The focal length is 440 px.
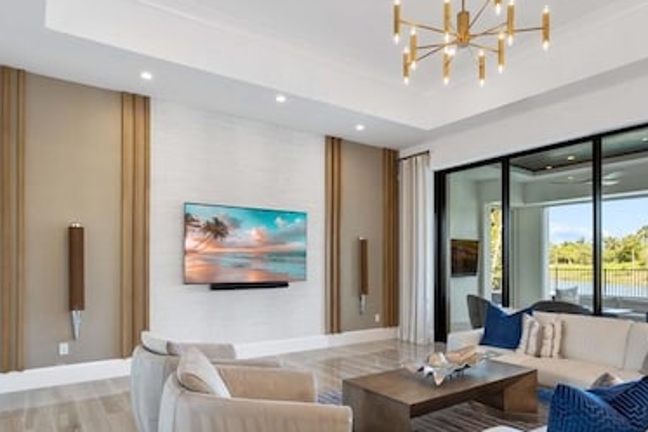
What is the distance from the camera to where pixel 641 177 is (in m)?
4.73

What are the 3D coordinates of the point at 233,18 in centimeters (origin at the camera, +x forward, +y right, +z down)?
(441, -85, -184)

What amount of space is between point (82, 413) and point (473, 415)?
3184 millimetres

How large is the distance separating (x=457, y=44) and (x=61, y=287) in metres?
4.26

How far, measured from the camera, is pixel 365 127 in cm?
612

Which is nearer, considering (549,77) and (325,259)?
(549,77)

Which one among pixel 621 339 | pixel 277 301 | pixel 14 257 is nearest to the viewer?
pixel 621 339

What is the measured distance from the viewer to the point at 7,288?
416cm

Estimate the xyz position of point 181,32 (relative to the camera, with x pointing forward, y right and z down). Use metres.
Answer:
(4.34, -1.33, -1.69)

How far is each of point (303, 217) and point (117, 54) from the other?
289 centimetres

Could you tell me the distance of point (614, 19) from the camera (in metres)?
4.27

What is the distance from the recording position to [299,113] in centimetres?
559

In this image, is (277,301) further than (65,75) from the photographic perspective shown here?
Yes

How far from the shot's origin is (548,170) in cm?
571

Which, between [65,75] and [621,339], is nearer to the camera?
[621,339]

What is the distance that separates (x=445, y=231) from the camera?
6.90 metres

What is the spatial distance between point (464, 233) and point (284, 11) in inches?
164

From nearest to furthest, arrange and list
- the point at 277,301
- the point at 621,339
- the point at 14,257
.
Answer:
the point at 621,339
the point at 14,257
the point at 277,301

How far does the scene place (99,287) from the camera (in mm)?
4651

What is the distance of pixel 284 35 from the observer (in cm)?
471

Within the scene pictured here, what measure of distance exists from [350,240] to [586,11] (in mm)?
3917

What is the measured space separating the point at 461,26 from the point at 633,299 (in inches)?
146

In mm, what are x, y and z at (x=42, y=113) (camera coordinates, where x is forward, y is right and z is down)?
(4552, -2798, -986)
